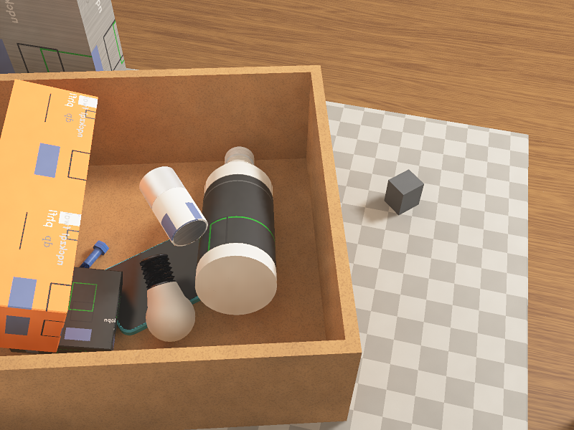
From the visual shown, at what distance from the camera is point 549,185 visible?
1.60m

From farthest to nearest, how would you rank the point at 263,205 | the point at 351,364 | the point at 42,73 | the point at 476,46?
1. the point at 476,46
2. the point at 42,73
3. the point at 263,205
4. the point at 351,364

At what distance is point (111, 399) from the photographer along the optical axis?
18.37 inches

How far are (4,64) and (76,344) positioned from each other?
32.3 cm

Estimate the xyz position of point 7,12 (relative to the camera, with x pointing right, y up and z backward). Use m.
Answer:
(-0.265, 0.192, -0.618)

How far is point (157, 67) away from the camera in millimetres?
1859

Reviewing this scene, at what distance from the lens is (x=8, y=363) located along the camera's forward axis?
424mm

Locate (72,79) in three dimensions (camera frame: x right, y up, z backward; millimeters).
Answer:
(-199, 126, -603)

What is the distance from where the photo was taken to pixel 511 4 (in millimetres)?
2080

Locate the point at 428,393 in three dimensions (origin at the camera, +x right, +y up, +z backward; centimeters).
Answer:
(11.8, -14.9, -54.1)

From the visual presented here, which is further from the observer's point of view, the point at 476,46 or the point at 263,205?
the point at 476,46

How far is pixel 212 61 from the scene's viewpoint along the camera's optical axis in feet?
6.17

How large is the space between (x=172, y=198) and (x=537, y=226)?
120.2cm

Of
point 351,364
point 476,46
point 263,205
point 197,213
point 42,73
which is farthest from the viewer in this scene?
point 476,46

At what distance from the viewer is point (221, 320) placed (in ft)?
1.90

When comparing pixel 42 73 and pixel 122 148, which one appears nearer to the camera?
pixel 42 73

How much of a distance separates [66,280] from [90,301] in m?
0.07

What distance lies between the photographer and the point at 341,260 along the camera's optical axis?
0.48 m

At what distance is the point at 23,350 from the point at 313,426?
24.4 centimetres

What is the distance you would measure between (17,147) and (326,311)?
284mm

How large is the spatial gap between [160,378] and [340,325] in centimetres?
13.0

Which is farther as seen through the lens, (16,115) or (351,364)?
(16,115)

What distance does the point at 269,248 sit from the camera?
528 millimetres
